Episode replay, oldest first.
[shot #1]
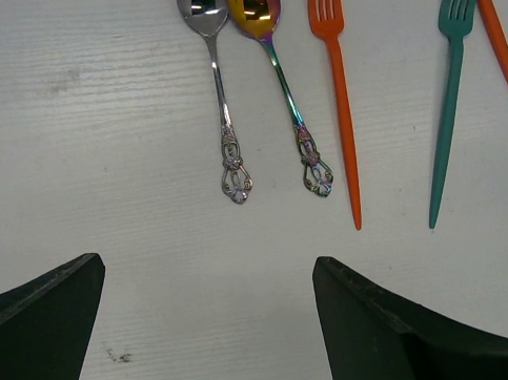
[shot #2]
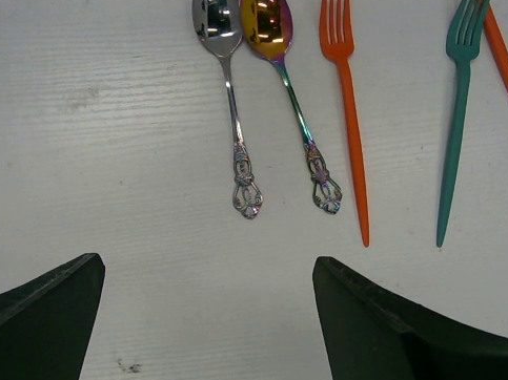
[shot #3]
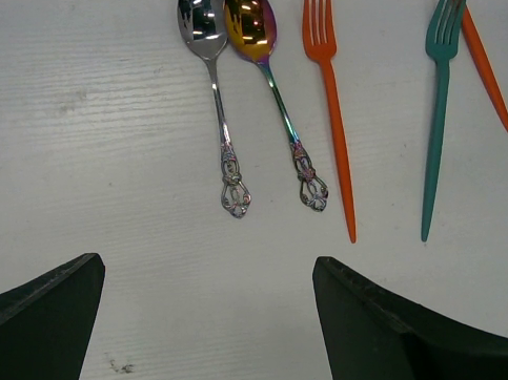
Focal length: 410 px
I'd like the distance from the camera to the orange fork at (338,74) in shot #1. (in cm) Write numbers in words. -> Twenty-eight centimetres.
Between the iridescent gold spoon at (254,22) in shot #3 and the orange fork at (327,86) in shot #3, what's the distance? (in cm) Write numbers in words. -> Seven centimetres.
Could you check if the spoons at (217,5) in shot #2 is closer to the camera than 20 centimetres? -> Nope.
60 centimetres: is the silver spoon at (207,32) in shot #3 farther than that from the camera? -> Nope.
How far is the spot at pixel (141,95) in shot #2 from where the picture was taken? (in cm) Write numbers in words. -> Twenty-eight centimetres.
